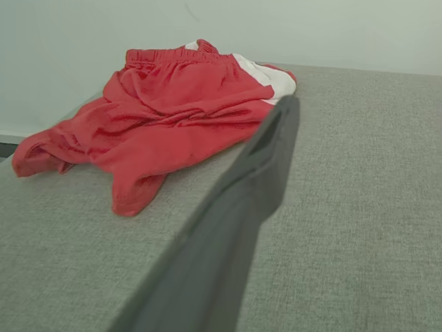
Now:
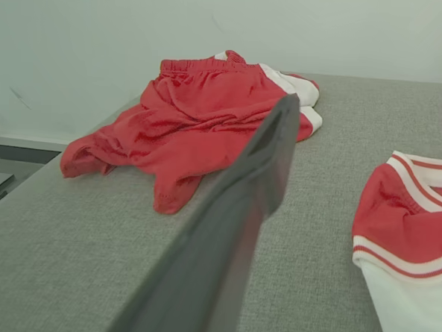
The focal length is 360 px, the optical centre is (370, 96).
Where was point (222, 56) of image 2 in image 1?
[193, 45]
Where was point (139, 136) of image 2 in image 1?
[97, 132]
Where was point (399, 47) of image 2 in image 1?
[382, 37]
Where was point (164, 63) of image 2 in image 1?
[130, 53]
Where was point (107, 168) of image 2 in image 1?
[65, 166]
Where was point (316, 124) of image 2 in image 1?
hidden
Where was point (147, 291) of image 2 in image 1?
on the gripper
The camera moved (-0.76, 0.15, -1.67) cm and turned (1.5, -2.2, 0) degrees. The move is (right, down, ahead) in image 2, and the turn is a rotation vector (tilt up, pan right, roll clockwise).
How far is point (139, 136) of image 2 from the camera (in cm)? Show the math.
In image 1: (97, 132)
Lens distortion: too large to triangulate
Depth by eye: about 29.7 cm
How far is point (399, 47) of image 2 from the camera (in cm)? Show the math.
In image 1: (382, 37)
Lens distortion: small
Without the rotation = (382, 37) rotated by (-1.5, 2.2, 0) degrees = (396, 47)
Shift in x = 396 - 399 = -3 px, too small to triangulate
Depth by eye: about 64.4 cm
